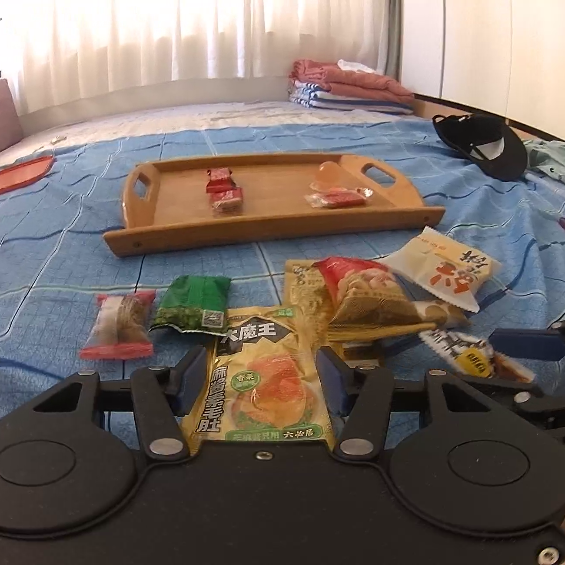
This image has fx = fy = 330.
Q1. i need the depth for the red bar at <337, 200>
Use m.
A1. ~0.378 m

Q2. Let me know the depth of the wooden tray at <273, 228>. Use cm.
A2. ~31.3 cm

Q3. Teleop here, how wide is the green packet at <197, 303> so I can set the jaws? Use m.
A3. ~0.047 m

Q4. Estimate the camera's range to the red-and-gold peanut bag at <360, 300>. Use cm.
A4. ~18.3 cm

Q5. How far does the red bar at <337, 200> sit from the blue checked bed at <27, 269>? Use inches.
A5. ~14.1 in

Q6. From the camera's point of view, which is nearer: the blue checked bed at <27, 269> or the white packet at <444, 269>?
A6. The white packet

